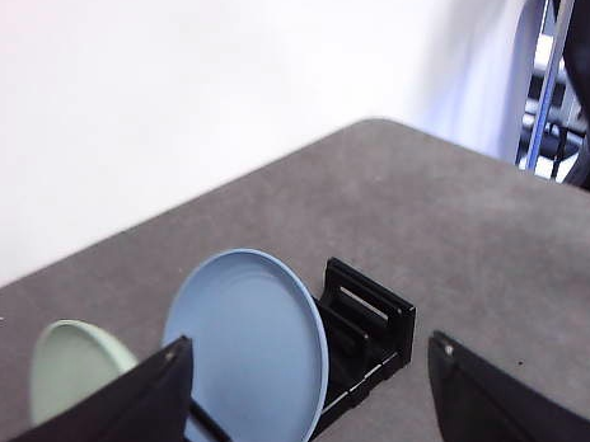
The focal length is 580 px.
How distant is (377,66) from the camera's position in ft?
3.543

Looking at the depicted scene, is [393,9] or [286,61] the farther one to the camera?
[393,9]

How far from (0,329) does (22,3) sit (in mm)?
366

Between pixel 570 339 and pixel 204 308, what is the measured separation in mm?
400

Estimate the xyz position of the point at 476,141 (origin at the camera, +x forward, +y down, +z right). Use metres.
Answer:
(1.469, -0.203, 0.462)

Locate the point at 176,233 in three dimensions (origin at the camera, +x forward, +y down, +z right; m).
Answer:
(0.826, 0.017, -0.169)

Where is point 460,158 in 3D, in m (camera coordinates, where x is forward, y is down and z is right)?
(0.971, -0.106, 0.280)

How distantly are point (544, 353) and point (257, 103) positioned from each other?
556mm

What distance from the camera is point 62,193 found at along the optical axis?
29.72 inches

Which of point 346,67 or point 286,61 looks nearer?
point 286,61

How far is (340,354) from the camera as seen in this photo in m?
0.606

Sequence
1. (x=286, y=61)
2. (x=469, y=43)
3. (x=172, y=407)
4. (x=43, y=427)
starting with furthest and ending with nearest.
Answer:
(x=469, y=43), (x=286, y=61), (x=172, y=407), (x=43, y=427)

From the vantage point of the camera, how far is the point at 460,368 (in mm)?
100

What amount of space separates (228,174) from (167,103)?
17.2cm

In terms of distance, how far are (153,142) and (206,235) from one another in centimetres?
14.9

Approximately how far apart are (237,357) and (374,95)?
723mm

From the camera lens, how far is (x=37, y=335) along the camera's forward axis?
67.0 cm

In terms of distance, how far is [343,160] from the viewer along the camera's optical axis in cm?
97.9

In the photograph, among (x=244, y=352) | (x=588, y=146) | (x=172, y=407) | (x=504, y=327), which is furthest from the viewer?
(x=588, y=146)

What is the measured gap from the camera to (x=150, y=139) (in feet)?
2.663

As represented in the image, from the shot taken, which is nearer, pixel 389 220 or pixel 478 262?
pixel 478 262

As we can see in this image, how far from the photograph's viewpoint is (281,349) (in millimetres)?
491

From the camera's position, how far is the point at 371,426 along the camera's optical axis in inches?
3.45
